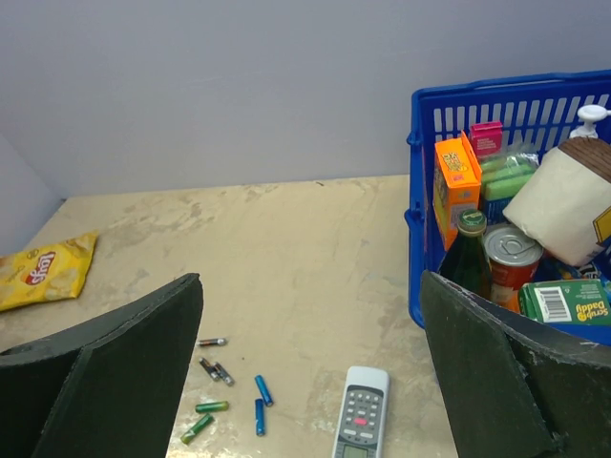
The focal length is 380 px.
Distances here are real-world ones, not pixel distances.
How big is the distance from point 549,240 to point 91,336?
480mm

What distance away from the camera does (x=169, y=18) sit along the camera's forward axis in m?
0.605

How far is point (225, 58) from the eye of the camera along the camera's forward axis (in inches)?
25.16

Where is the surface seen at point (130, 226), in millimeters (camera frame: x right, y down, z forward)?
(-397, -18, 811)

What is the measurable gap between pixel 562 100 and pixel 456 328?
552 millimetres

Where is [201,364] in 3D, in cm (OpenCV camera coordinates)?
(-16.1, 18.8, 54.0)

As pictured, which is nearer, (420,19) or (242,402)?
(242,402)

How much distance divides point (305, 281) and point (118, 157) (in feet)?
1.778

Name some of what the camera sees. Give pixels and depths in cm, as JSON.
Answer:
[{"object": "batteries", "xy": [212, 406], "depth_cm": 49.0}]

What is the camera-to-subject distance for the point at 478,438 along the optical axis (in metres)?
0.095

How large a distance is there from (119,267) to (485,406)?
0.759 m

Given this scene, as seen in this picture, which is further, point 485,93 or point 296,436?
point 485,93

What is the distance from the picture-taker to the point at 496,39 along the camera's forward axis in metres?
0.551

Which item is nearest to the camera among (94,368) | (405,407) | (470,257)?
(94,368)

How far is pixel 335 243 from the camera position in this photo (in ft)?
2.148

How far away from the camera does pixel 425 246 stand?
37.6 cm

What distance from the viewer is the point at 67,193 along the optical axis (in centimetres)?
94.7

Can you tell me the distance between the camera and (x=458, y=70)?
0.591 metres
